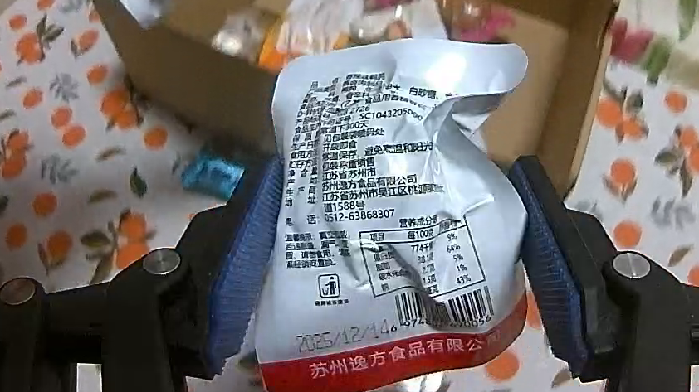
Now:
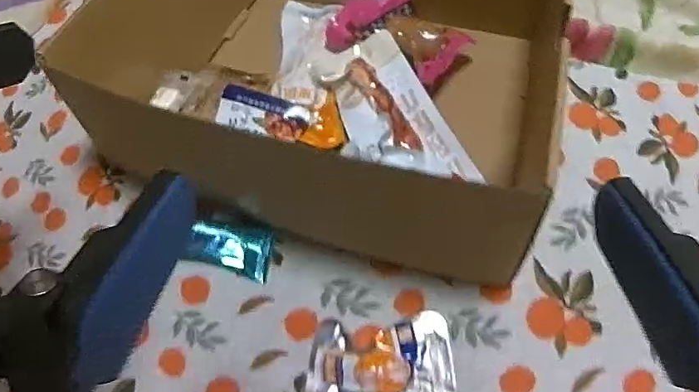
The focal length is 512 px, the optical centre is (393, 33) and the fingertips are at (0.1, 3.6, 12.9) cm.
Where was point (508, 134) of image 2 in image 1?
[534, 120]
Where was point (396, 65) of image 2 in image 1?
[434, 33]
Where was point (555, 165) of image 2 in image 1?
[579, 159]
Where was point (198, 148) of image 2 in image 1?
[233, 86]
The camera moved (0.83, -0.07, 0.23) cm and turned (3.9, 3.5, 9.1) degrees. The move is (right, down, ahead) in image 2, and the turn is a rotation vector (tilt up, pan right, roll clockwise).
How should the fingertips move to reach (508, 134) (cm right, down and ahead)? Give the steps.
Match in image 1: (534, 120)
Lens distortion: small
Without the rotation = (534, 120) rotated by (-3.9, -3.5, -9.1) degrees = (517, 134)
Shift in x = 517 − 508 = 9 px, too small to triangulate
Depth ≈ 37.0 cm
Right of the camera ≈ 8.6 cm
Down from the camera ≈ 7.5 cm
From the fingertips = (right, down, depth) − fingertips = (8.6, 7.5, 37.0) − (0.1, 3.6, 12.9) = (8.5, 3.9, 24.1) cm
Between the fingers? no
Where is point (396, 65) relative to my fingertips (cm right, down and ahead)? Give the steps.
Match in image 1: (434, 33)
Lens distortion: small
Without the rotation = (434, 33) rotated by (-3.9, -3.5, -9.1) degrees = (405, 64)
Shift in x = 405 − 396 = 9 px, too small to triangulate
Depth ≈ 39.7 cm
Right of the camera = (x − centre x) × depth / focal length = (396 − 393) × 39.7 / 512 = 0.2 cm
Down from the camera = (y − centre y) × depth / focal length = (65 − 33) × 39.7 / 512 = 2.5 cm
From the fingertips = (right, down, depth) − fingertips = (0.2, 2.5, 39.7) − (0.1, 3.6, 12.9) = (0.1, -1.1, 26.8) cm
Between the fingers? no
